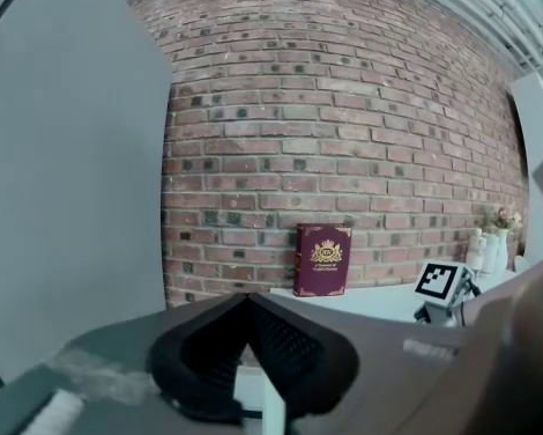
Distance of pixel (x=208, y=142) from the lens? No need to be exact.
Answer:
51 cm
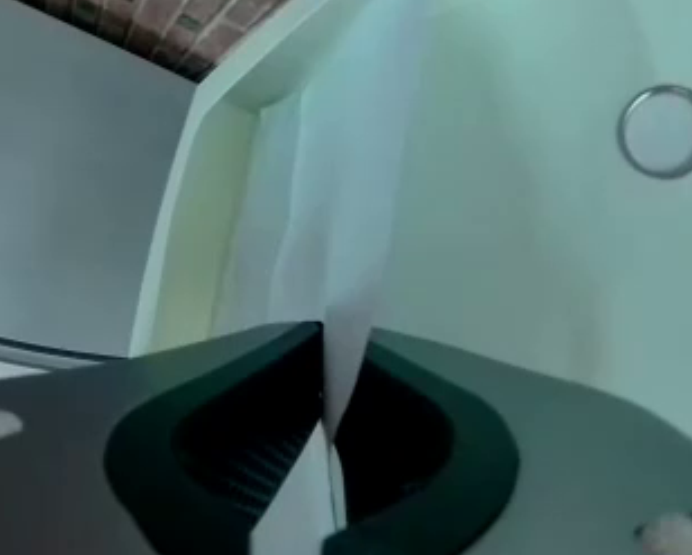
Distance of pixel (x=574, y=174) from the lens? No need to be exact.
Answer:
9 cm
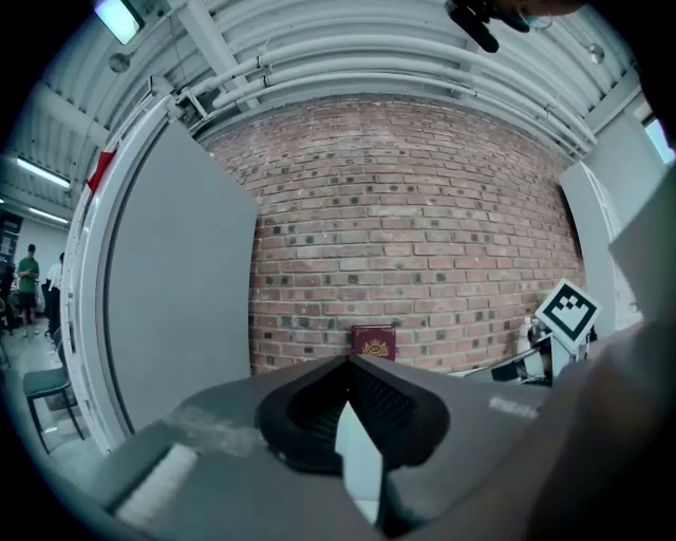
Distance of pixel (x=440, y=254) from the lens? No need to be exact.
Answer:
60 cm
